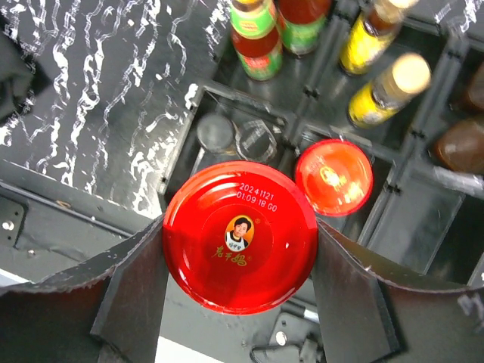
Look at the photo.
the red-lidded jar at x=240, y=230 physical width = 0.062 metres.
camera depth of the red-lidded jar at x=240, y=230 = 0.121 metres.
